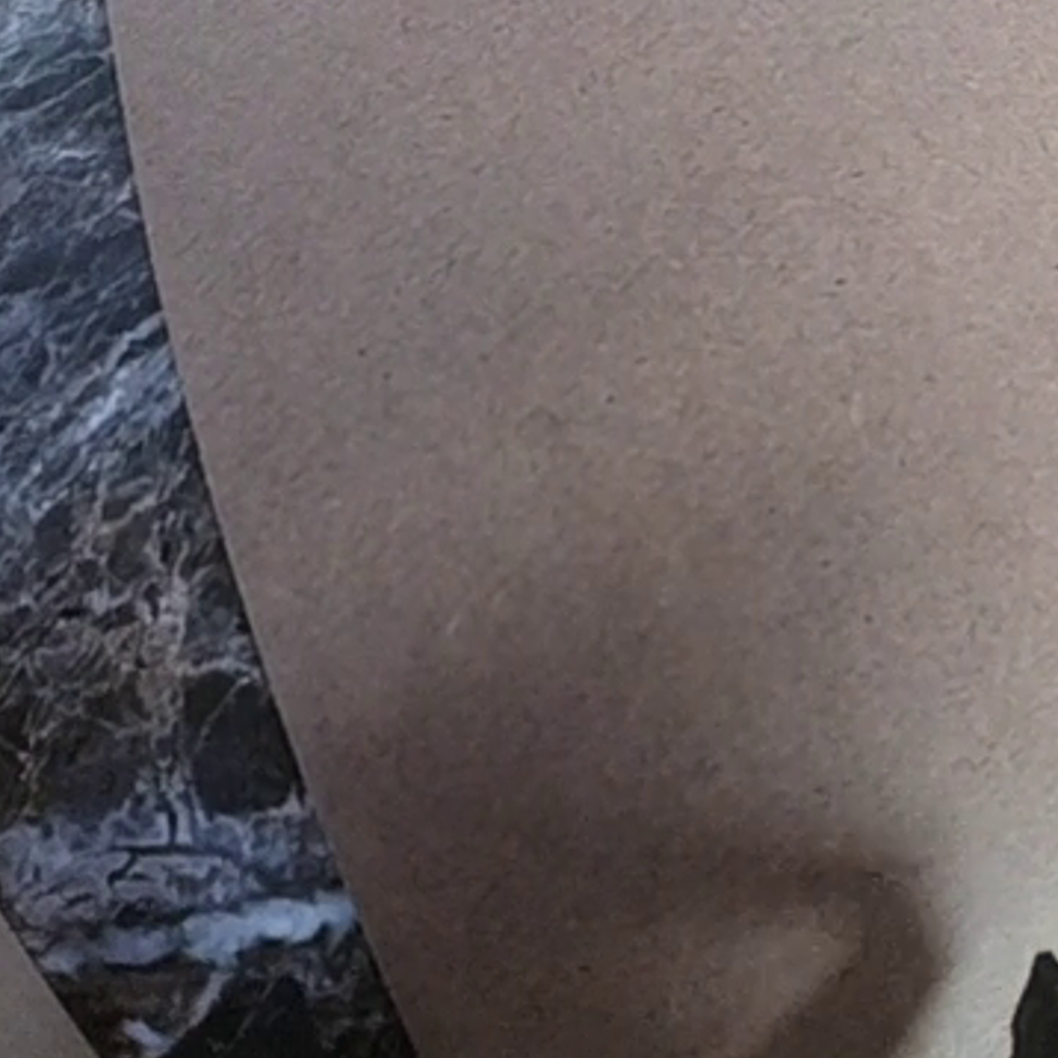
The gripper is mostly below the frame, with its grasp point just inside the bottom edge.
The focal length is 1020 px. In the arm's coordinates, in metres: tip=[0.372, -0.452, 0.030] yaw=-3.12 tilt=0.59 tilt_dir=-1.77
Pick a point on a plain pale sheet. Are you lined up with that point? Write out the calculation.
Plain pale sheet: at (891, 329)
Going straight down, the gripper lands at: (654, 998)
Gap right in the image ≈ 0.030 m
Gap up in the image ≈ 0.076 m
Image right, in the arm's axes = (cos(yaw), sin(yaw)) = (cos(-3.12), sin(-3.12)) = (-1.000, -0.022)
Image up, in the arm's axes = (-sin(yaw), cos(yaw)) = (0.022, -1.000)
Move = gap right × image right + gap up × image up = 0.030 × (-1.000, -0.022) + 0.076 × (0.022, -1.000) = (-0.028, -0.077) m
Goal = tip + move = (0.372, -0.452) + (-0.028, -0.077) = (0.344, -0.529) m
Distance to move = √((-0.028)² + (-0.077)²) = 0.082 m
Lined up (within 0.02 m)? 0.082 ≥ 0.02, so no
